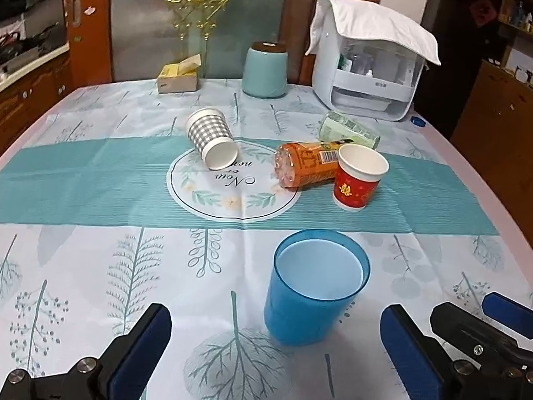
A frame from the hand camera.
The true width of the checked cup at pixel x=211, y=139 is 6 cm.
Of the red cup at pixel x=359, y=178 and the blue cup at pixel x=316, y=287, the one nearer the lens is the blue cup.
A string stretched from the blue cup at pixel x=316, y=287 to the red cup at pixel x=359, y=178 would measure 20 cm.
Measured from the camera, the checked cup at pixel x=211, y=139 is 38 cm away.
